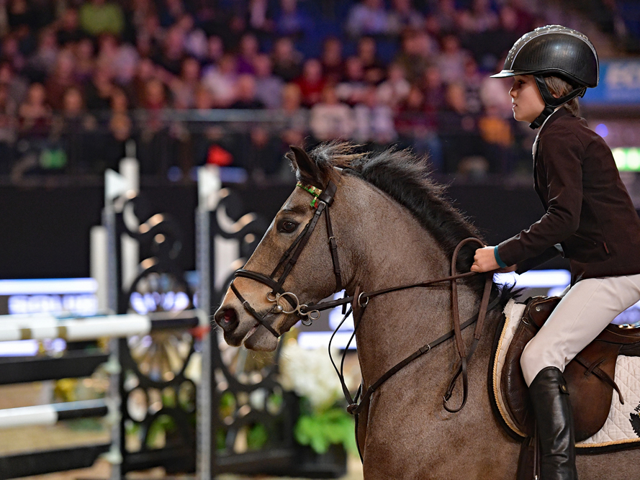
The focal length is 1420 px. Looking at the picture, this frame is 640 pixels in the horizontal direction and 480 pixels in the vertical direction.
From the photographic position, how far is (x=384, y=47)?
70.5 feet

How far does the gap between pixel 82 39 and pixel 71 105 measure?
7.71 ft

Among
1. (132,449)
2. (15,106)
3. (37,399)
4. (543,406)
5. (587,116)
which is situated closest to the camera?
(543,406)

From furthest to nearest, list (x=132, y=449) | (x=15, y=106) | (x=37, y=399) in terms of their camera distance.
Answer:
(x=15, y=106)
(x=37, y=399)
(x=132, y=449)

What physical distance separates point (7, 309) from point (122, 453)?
226 inches

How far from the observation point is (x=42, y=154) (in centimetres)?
1462

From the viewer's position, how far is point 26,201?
14.3m

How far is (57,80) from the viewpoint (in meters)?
16.7

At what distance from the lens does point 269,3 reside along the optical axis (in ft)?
72.3

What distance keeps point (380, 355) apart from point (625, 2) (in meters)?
19.6

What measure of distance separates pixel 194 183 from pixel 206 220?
5754mm

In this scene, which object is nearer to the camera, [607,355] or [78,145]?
[607,355]

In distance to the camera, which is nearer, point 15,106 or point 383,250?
point 383,250

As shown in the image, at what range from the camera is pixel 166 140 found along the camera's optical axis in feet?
49.9

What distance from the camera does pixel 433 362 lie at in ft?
15.2

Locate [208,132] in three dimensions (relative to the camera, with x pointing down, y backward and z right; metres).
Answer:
(-1.17, -15.50, -1.21)

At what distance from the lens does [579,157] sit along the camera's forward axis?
174 inches

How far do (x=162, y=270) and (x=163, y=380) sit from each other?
2.42 ft

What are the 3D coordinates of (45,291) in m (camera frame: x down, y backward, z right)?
(0.50, -14.07, -2.71)

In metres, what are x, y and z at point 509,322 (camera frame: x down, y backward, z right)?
(0.27, -4.71, 0.63)

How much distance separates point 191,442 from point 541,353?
17.1 feet

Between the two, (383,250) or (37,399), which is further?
(37,399)

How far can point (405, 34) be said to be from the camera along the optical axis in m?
21.2
